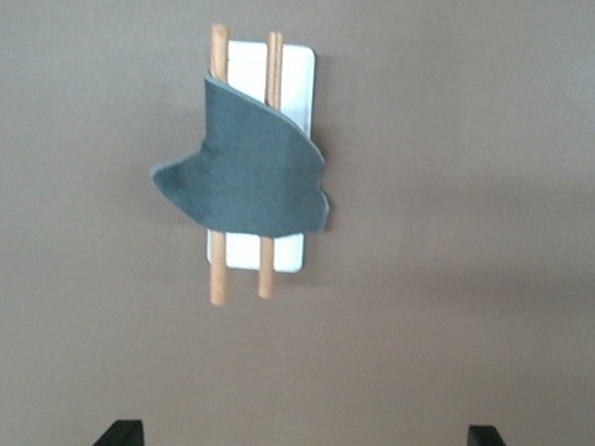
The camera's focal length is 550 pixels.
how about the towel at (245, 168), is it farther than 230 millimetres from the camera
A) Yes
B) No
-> A
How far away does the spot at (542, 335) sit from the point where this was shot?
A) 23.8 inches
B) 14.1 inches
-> A
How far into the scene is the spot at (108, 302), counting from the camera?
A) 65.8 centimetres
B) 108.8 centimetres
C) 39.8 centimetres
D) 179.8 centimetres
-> A
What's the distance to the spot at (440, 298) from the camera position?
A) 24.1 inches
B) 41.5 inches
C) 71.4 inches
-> A
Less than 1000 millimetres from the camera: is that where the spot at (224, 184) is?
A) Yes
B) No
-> A
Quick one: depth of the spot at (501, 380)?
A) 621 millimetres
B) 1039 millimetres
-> A
